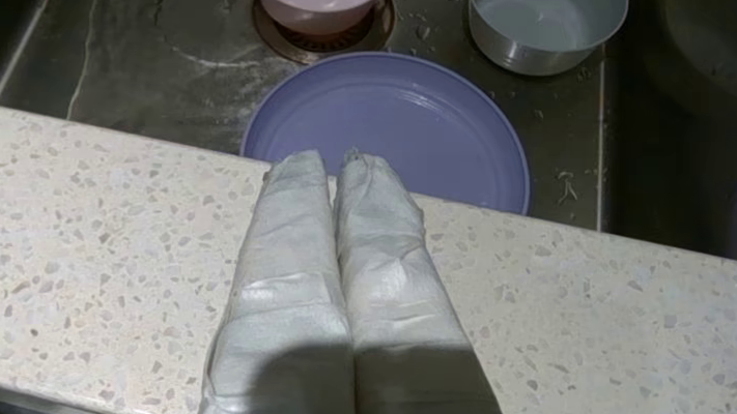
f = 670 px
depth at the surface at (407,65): 52.3 centimeters
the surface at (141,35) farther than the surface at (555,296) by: 32.4 centimeters
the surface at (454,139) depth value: 51.5 centimeters
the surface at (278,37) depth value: 56.8 centimeters
